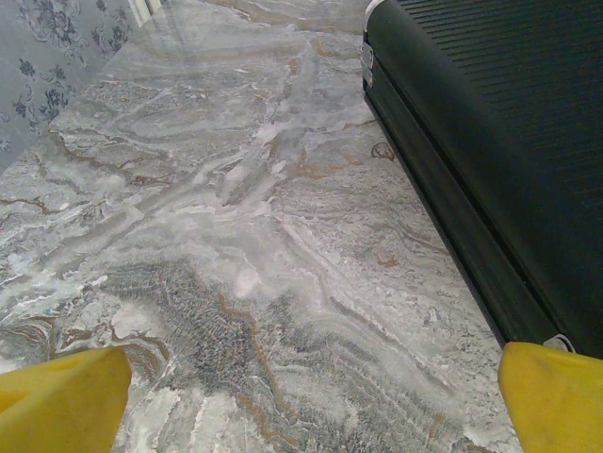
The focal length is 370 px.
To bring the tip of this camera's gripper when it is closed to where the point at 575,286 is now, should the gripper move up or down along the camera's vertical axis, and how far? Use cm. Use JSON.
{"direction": "up", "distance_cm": 1.9}

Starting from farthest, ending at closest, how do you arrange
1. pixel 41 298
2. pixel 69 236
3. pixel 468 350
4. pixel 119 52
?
1. pixel 119 52
2. pixel 69 236
3. pixel 41 298
4. pixel 468 350

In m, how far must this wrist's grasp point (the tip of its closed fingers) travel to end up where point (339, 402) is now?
0.055

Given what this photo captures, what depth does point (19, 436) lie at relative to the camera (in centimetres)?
6.4

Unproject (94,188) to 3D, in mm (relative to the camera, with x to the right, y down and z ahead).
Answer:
(-122, -23, 218)

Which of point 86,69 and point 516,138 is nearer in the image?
point 516,138

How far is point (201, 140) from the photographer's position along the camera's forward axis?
9.33 inches

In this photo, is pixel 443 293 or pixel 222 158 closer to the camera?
pixel 443 293

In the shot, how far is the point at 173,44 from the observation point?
1.053 feet

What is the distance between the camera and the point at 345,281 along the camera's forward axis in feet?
0.546

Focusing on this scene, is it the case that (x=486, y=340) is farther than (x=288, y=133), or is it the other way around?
(x=288, y=133)

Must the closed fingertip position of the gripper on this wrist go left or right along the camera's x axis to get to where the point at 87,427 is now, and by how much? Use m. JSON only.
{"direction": "left", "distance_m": 0.049}

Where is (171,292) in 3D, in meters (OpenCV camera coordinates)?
(-0.060, 0.030, 0.171)

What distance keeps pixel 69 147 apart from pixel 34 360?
14.6cm

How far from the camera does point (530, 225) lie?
0.106 meters

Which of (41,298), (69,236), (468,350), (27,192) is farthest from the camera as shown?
(27,192)

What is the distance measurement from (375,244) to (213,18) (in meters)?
0.291

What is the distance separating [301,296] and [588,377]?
0.109m

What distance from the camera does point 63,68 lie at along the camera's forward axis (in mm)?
323

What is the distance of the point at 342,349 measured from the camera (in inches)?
5.84

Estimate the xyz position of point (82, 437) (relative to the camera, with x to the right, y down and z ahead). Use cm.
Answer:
(-4.7, 4.6, 7.9)

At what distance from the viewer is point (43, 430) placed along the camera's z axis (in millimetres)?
69

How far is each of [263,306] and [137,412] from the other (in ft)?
0.206

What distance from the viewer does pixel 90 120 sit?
26.2 cm

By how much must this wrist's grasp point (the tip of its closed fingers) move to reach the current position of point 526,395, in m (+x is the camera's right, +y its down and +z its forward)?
(0.047, 0.002, -0.013)

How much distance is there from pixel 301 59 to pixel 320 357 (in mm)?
228

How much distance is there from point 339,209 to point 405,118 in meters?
0.054
